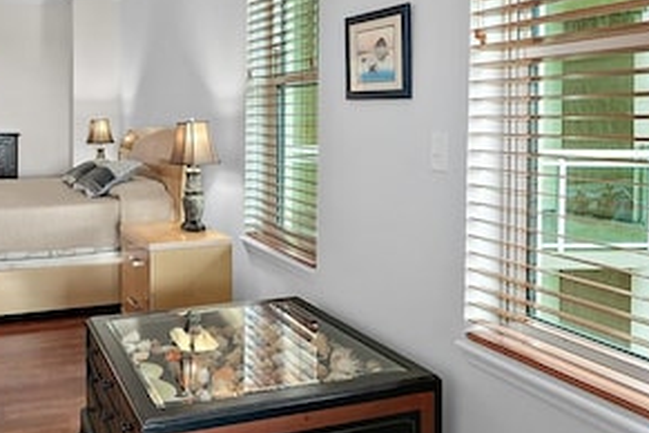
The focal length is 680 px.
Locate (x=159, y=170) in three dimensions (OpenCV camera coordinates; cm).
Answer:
(-121, -34, 482)

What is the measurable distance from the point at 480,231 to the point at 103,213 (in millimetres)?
2901

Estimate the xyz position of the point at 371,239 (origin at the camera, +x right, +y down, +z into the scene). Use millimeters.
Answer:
(162, 77, 2682)

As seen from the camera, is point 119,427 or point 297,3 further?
point 297,3

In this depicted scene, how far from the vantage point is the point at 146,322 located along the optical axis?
2612 mm

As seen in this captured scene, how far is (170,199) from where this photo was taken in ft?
14.9

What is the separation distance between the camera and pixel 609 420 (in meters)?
1.80

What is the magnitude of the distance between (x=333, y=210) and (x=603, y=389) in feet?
4.40

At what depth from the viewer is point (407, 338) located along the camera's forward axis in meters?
2.55

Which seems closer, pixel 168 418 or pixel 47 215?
pixel 168 418

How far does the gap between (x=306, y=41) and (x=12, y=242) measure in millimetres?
2314

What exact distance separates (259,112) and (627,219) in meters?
2.14

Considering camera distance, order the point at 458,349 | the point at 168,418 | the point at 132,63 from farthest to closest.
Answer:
the point at 132,63, the point at 458,349, the point at 168,418

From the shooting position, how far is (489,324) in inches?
87.4

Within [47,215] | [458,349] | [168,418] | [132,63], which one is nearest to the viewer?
[168,418]

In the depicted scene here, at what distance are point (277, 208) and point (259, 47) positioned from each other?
86 centimetres

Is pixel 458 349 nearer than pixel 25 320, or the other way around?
pixel 458 349

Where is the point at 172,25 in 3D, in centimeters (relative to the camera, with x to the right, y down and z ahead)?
(-114, -143, 484)

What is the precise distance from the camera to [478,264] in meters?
2.26

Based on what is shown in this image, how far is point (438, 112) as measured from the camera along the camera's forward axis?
2.28 m

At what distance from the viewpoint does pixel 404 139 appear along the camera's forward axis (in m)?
2.45

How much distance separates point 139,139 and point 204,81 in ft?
4.43

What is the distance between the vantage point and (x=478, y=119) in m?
2.15
